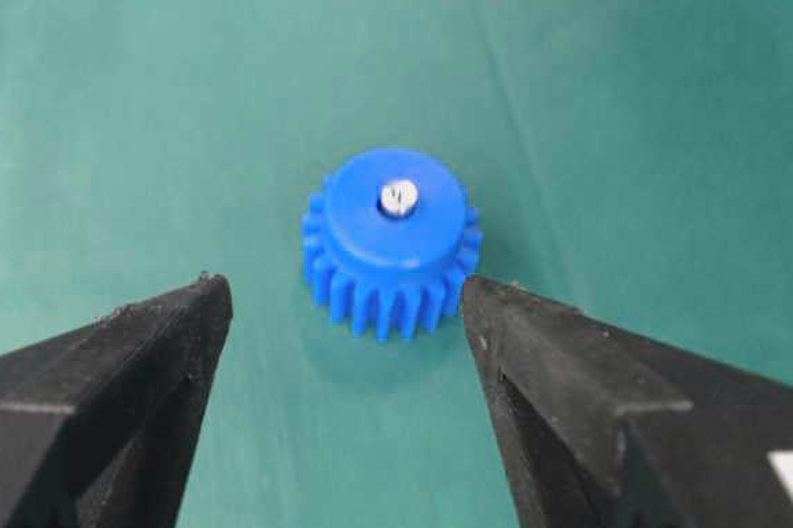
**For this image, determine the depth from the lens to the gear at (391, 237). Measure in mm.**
Approximately 298mm.

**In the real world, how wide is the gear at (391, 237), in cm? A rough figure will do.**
Approximately 6cm.

